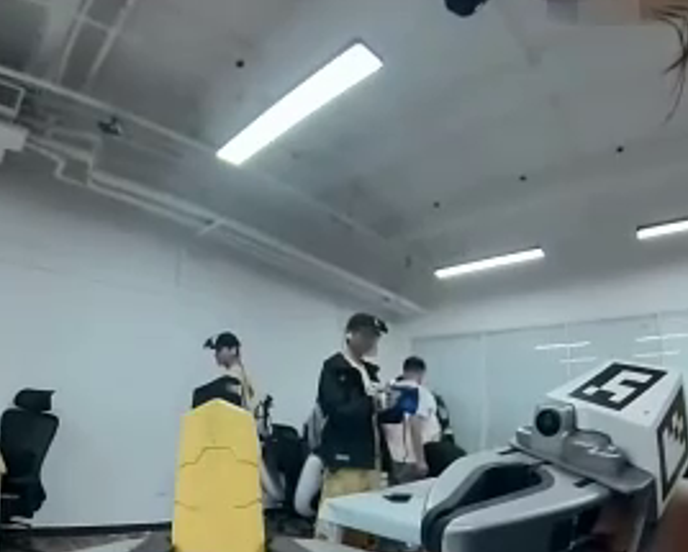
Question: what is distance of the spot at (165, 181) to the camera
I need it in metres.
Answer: 3.47

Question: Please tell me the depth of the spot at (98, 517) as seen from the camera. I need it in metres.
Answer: 2.24

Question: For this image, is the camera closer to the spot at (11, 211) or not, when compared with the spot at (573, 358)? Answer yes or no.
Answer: yes

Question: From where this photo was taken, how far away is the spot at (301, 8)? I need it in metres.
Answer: 2.44

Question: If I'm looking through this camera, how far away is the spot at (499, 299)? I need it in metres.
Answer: 5.50

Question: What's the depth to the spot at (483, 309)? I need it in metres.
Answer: 5.59

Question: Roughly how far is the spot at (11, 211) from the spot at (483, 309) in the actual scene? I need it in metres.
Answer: 5.61

